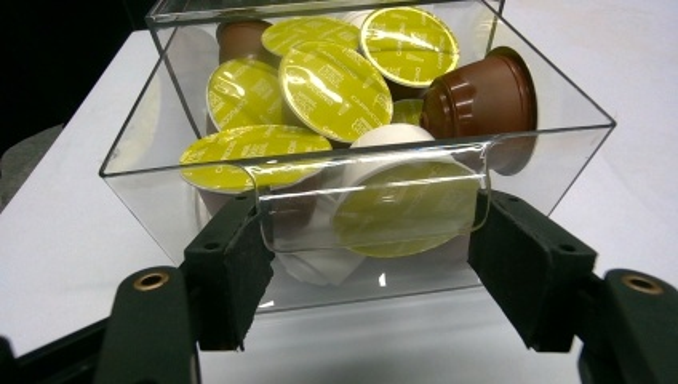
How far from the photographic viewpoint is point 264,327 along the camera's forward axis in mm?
198

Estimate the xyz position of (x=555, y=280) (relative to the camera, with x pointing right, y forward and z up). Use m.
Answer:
(0.045, 0.072, -0.018)

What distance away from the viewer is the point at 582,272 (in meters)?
0.07

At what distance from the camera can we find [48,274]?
214 mm

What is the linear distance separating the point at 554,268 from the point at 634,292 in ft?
0.04

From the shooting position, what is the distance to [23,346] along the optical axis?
7.19 inches

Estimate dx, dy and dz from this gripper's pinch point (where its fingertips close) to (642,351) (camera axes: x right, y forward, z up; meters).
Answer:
(0.035, -0.063, -0.016)

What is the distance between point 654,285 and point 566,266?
1.4 cm

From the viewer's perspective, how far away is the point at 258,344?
190mm

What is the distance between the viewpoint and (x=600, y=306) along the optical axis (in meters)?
0.07

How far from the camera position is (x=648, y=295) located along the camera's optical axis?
0.202 feet

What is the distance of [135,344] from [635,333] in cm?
7.7

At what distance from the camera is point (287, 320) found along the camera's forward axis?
0.671ft

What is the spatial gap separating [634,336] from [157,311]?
77mm

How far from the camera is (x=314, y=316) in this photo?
210 millimetres

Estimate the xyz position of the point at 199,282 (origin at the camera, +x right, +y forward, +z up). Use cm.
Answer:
(-2.9, 7.3, -1.9)

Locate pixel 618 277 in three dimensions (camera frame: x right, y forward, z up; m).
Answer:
(0.053, 0.066, -0.016)

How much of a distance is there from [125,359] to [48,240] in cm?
24.5
